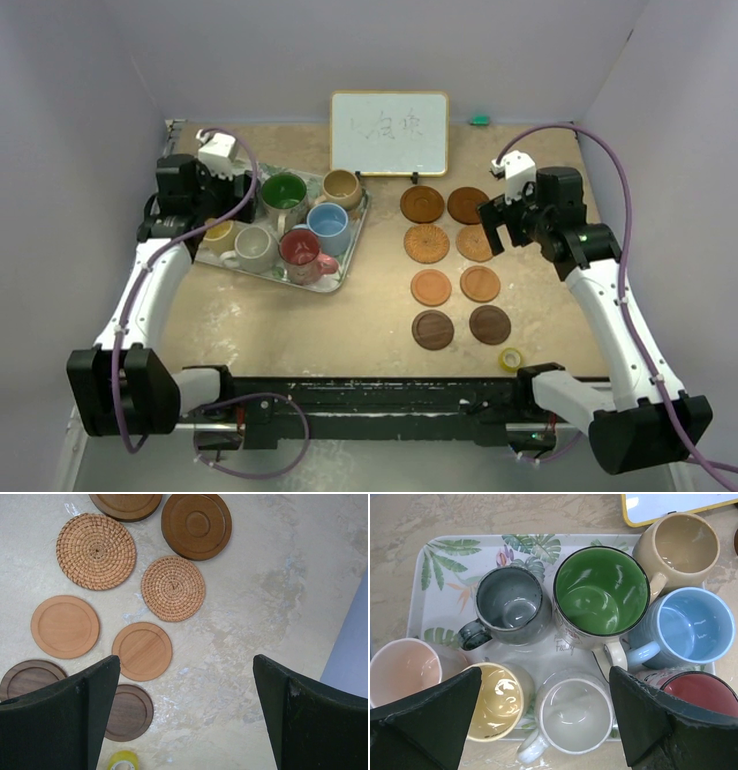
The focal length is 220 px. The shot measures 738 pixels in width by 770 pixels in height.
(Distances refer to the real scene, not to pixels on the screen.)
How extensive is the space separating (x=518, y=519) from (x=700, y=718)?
1.318ft

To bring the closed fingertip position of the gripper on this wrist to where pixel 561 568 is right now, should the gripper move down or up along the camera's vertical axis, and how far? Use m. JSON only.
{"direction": "up", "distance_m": 0.095}

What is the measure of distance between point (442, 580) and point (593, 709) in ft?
1.001

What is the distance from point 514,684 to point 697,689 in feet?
0.735

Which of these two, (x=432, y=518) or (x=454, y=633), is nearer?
(x=454, y=633)

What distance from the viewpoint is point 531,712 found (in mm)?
318

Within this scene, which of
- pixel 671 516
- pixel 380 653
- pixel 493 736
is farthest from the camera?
pixel 671 516

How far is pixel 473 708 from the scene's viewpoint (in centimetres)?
13.5

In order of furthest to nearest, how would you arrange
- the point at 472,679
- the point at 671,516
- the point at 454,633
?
the point at 454,633, the point at 671,516, the point at 472,679

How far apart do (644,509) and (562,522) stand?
0.131m

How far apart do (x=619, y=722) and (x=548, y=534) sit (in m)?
0.314

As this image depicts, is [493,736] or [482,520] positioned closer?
[493,736]

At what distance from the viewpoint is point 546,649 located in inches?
13.10

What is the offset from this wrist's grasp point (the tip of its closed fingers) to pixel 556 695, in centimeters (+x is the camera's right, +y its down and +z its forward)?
(0.8, 6.2, 17.0)

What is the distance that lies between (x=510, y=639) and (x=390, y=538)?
0.305 meters

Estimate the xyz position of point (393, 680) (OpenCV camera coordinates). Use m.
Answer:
(-0.199, 0.056, 0.269)

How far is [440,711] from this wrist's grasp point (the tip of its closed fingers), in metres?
0.068

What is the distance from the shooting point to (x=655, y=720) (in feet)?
0.263

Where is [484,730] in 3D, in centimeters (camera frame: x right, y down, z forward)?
(-7.9, 10.6, 24.4)

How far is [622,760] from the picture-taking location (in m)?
0.312

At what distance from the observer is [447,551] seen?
367 millimetres

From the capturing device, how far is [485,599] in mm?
278

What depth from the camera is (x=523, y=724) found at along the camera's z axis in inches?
12.43

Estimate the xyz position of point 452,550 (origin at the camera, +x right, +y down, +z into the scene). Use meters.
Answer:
(-0.174, -0.138, 0.367)

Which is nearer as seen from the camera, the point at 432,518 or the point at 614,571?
the point at 614,571

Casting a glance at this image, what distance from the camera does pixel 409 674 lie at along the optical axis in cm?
29.2

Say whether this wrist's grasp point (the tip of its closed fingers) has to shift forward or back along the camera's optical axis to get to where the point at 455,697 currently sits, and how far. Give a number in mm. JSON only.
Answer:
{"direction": "back", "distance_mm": 40}
